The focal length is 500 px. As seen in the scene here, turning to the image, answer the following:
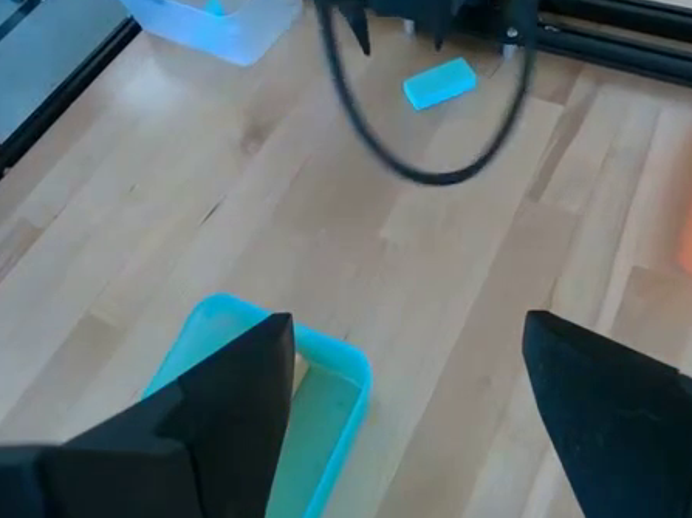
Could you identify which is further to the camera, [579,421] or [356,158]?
[356,158]

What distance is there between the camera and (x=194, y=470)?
0.204 ft

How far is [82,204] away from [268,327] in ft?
1.466

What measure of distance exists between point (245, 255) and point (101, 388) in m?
0.150

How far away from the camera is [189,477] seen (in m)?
0.061

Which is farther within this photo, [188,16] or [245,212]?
[188,16]

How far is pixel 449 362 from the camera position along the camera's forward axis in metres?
0.359

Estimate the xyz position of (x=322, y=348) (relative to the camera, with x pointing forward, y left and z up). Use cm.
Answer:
(33.1, 1.5, -5.9)

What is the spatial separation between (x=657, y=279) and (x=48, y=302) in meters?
0.488

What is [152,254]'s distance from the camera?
439 millimetres

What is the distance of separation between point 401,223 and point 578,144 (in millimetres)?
169

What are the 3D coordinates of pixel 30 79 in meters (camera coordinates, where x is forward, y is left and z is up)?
(1.824, 1.137, 0.648)

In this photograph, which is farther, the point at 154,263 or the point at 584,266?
the point at 154,263

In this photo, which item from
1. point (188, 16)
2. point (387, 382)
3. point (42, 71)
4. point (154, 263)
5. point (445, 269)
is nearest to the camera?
point (387, 382)

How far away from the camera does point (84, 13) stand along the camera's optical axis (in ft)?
6.435

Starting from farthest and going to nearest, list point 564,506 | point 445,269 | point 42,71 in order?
point 42,71
point 445,269
point 564,506

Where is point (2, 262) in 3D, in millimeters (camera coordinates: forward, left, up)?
(458, 310, -3)

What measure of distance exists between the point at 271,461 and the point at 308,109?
438 mm

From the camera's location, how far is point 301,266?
41.3 centimetres

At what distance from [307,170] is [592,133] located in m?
0.252

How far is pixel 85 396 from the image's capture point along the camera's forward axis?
388mm

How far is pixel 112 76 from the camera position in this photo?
0.553 meters

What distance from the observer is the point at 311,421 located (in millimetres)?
354
